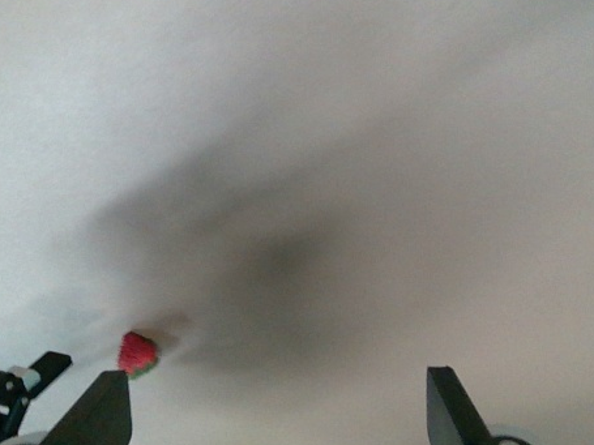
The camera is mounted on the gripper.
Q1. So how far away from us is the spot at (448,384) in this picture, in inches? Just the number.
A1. 5.3

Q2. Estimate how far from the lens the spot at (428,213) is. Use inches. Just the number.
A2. 12.7

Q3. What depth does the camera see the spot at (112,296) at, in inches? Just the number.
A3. 16.0

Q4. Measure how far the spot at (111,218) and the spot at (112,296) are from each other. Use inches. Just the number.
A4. 3.0

